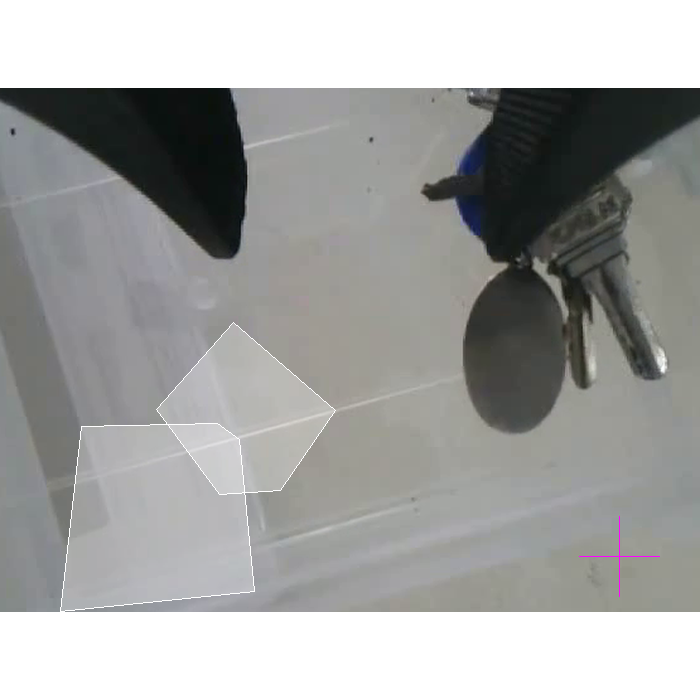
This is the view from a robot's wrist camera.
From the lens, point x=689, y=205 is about 26.6 centimetres away.
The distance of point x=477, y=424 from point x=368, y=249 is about 9.4 centimetres.
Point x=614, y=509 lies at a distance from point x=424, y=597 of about 9.1 centimetres.
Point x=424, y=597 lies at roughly 27.5 centimetres from the camera.
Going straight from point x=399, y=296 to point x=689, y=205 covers 12.6 centimetres.
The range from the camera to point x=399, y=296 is 28.5 centimetres.
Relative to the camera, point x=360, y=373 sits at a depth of 28.6 centimetres.
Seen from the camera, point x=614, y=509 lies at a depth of 26.3 centimetres.
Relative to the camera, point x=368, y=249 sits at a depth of 29.0 centimetres.
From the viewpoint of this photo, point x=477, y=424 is 27.5 centimetres away.
